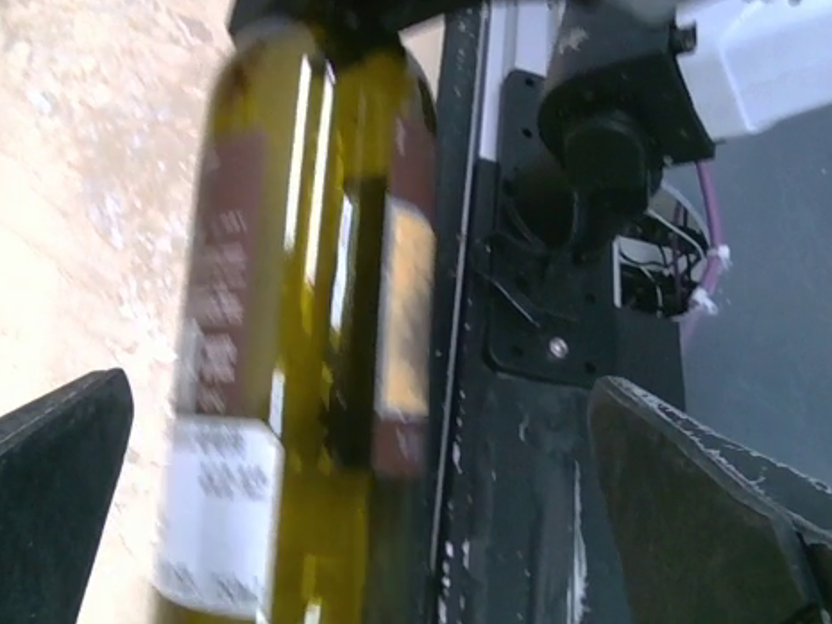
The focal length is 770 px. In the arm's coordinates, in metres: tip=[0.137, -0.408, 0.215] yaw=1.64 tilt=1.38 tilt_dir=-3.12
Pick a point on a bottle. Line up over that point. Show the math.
Bottle: at (294, 467)
Going straight down, the gripper lands at: (313, 470)
Offset right in the image ≈ -0.005 m
Offset up in the image ≈ 0.000 m
Image right, in the arm's axes = (cos(yaw), sin(yaw)) = (cos(1.64), sin(1.64)) = (-0.069, 0.998)
Image up, in the arm's axes = (-sin(yaw), cos(yaw)) = (-0.998, -0.069)
Move = offset right × image right + offset up × image up = -0.005 × (-0.069, 0.998) + 0.000 × (-0.998, -0.069) = (0.000, -0.005) m
Goal = tip + move = (0.137, -0.408) + (0.000, -0.005) = (0.137, -0.413) m
Length of the move = √(0.000² + (-0.005)²) = 0.005 m
Already lined up (within 0.02 m)? 0.005 < 0.02, so yes
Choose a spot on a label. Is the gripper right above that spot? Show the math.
Label: at (226, 449)
Going straight down, the gripper lands at: (313, 470)
Offset right in the image ≈ -0.022 m
Offset up in the image ≈ 0.004 m
Image right, in the arm's axes = (cos(yaw), sin(yaw)) = (cos(1.64), sin(1.64)) = (-0.069, 0.998)
Image up, in the arm's axes = (-sin(yaw), cos(yaw)) = (-0.998, -0.069)
Move = offset right × image right + offset up × image up = -0.022 × (-0.069, 0.998) + 0.004 × (-0.998, -0.069) = (-0.002, -0.022) m
Goal = tip + move = (0.137, -0.408) + (-0.002, -0.022) = (0.135, -0.430) m
Length of the move = √((-0.002)² + (-0.022)²) = 0.022 m
Lined up (within 0.02 m)? 0.022 ≥ 0.02, so no
